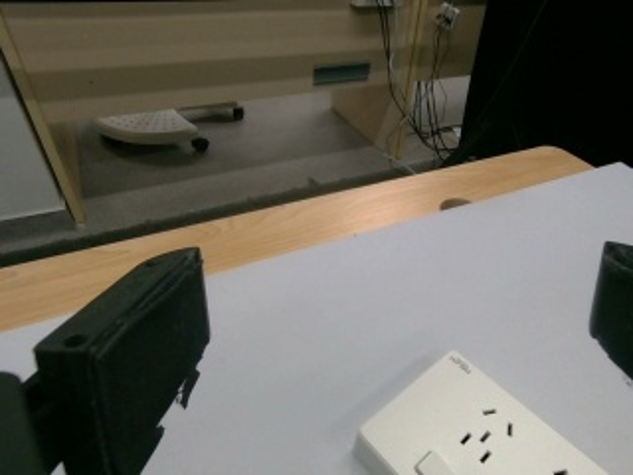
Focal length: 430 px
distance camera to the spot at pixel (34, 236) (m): 1.4
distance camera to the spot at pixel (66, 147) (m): 1.5
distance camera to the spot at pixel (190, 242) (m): 0.4
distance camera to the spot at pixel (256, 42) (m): 1.3
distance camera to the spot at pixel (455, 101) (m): 1.8
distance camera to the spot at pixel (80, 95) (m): 1.2
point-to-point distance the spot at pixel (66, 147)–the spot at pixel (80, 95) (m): 0.3
